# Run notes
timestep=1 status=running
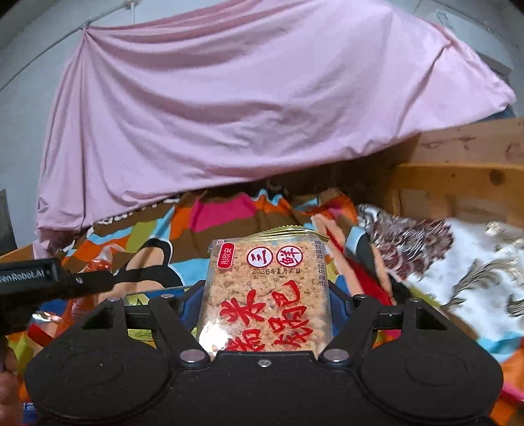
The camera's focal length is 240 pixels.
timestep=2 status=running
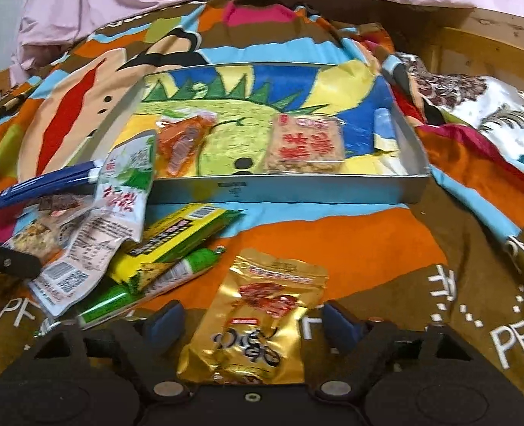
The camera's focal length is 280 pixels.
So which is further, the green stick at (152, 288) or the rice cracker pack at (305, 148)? the rice cracker pack
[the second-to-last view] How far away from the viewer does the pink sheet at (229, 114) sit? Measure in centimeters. 52.7 cm
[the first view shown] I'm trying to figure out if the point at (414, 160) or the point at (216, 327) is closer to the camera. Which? the point at (216, 327)
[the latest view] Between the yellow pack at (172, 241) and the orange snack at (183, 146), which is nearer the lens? the yellow pack
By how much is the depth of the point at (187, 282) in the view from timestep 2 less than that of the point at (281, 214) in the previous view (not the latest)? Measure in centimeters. 30.0 cm
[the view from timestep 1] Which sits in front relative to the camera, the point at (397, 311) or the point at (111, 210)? the point at (397, 311)
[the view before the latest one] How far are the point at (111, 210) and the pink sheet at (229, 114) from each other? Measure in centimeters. 41.8 cm
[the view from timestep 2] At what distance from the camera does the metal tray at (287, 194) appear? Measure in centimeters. 23.0 cm
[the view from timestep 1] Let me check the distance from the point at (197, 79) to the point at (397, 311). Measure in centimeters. 67.7 cm
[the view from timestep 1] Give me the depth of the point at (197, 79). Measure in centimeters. 55.5 cm
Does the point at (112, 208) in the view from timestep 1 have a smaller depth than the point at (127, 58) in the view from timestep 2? nope
